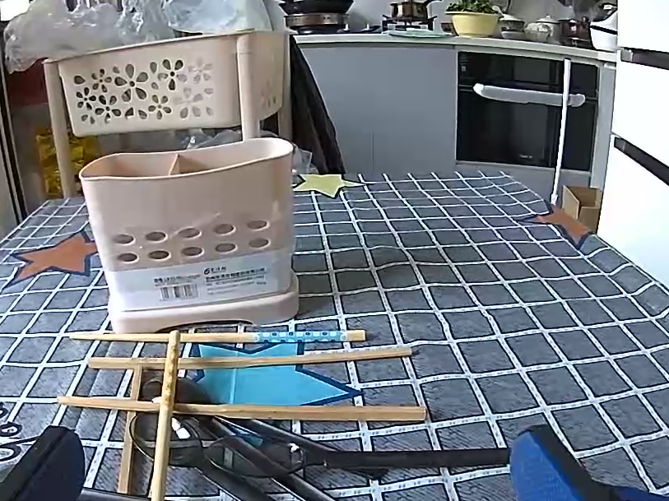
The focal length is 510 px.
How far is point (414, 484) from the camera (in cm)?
24.2
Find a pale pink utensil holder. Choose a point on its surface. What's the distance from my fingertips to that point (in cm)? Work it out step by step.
Where the fingertips would meet: pixel (298, 426), depth ≈ 12.9 cm
Pale pink utensil holder: pixel (192, 232), depth ≈ 35.3 cm
Ahead = object depth − fingertip depth = 35.3 − 12.9 = 22.4 cm
Right of the fingertips ≈ -7.4 cm
Down from the fingertips ≈ -7.5 cm
Distance = √(ahead² + right² + down²) = √(22.4² + (-7.4)² + (-7.5)²) = 24.8 cm
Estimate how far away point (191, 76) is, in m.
0.707
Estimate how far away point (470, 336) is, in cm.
36.0
